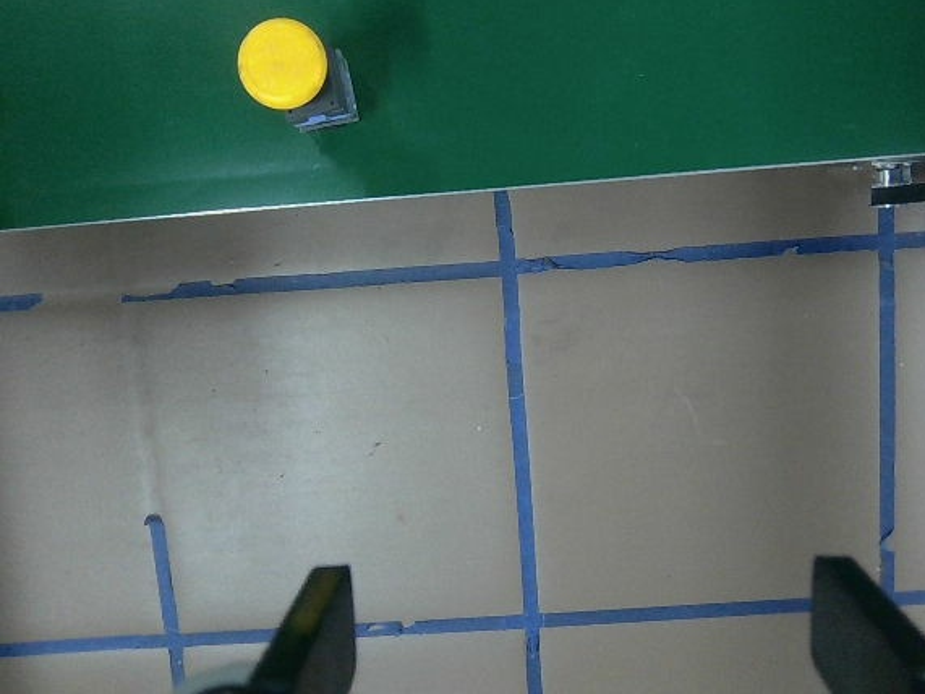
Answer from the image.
Looking at this wrist-camera photo, should the end effector go up or down to be pointed right at the yellow button at (282, 57)?
Up.
I need the approach-axis distance from the fingertips to the yellow button at (282, 57).
20.6 cm.
Is the gripper more to the left than the yellow button at (282, 57) is?
No.
